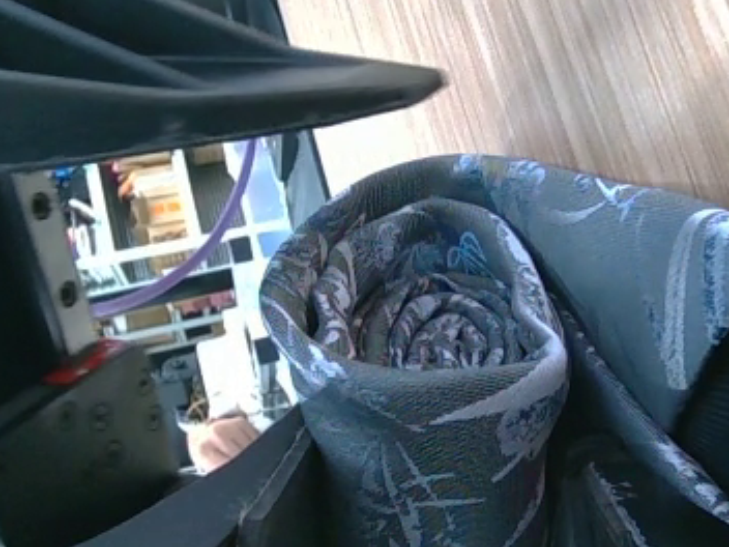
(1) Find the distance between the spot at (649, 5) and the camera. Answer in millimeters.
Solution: 101 millimeters
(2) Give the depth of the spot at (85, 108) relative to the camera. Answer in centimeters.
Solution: 11.7 centimeters
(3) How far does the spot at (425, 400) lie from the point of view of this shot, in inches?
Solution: 4.0 inches
